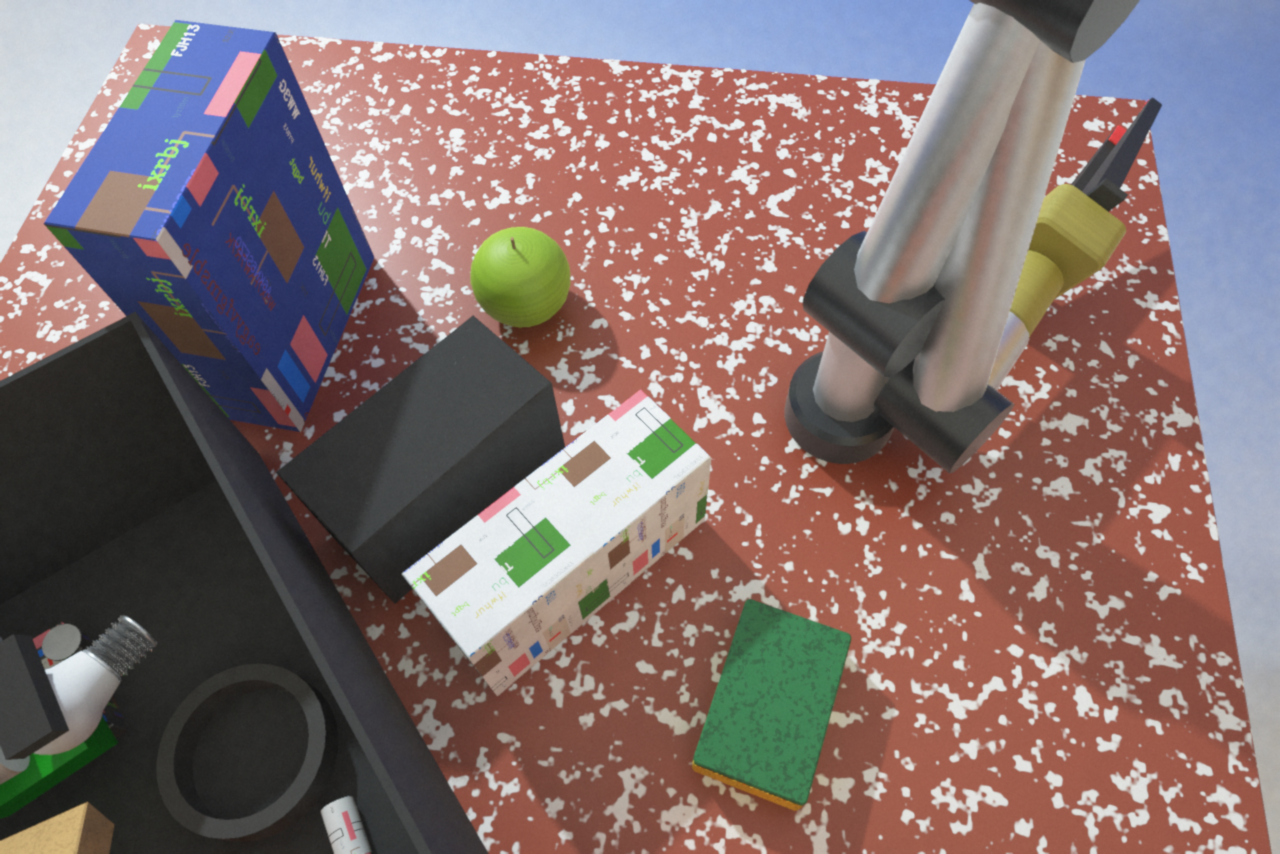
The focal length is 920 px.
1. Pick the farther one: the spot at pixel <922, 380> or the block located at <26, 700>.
the spot at pixel <922, 380>
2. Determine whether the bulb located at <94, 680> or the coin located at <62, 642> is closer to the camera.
the bulb
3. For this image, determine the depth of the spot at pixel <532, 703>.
21.9 inches
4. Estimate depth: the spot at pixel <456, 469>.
21.0 inches
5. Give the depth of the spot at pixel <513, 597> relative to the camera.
19.3 inches
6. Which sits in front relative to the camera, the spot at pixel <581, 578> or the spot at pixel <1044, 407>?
the spot at pixel <581, 578>
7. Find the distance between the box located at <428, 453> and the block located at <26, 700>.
8.9 inches
